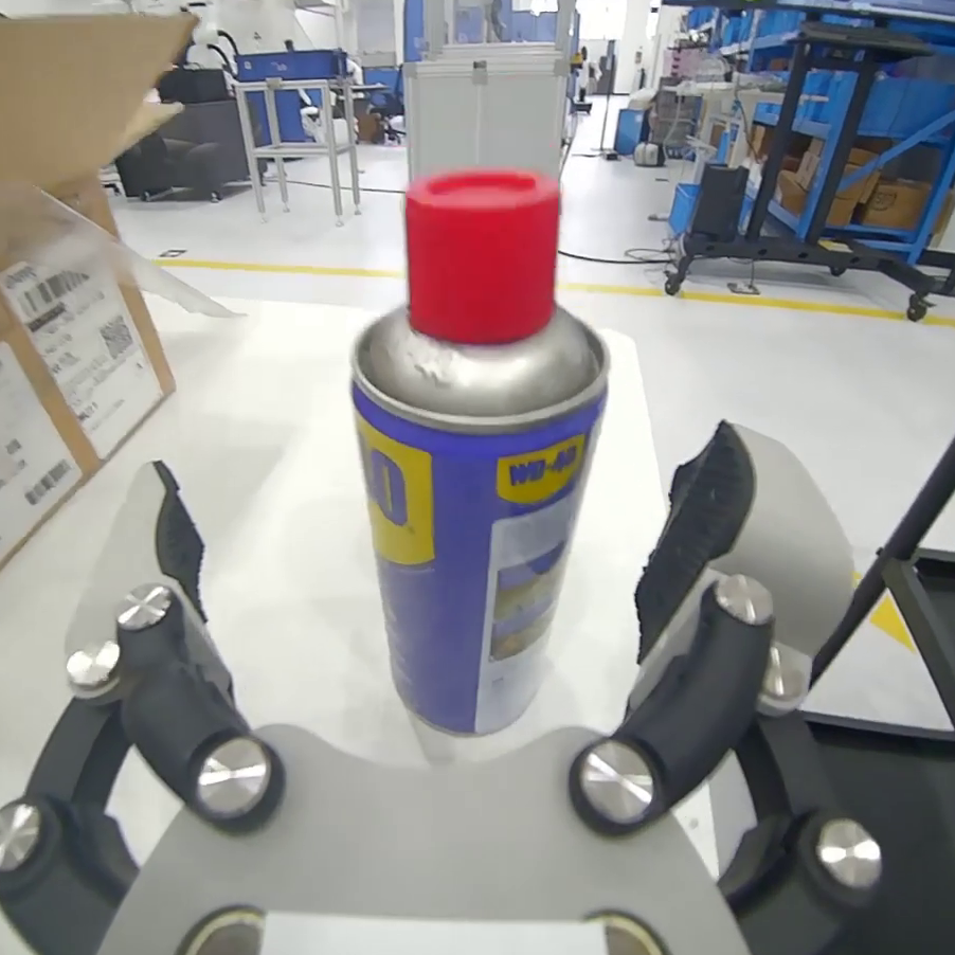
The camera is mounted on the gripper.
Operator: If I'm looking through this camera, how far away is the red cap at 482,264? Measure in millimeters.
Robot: Around 94 mm
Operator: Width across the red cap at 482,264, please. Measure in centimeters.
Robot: Around 2.9 cm
